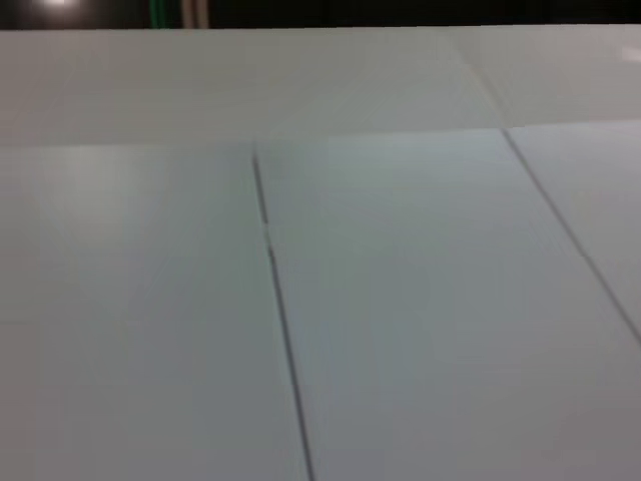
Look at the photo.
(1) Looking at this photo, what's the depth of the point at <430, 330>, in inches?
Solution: 26.5
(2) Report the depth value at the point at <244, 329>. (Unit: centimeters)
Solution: 65.2
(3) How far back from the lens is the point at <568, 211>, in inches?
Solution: 33.3
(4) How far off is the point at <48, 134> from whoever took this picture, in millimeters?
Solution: 872
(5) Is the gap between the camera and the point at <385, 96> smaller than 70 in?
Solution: yes
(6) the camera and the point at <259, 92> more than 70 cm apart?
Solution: yes
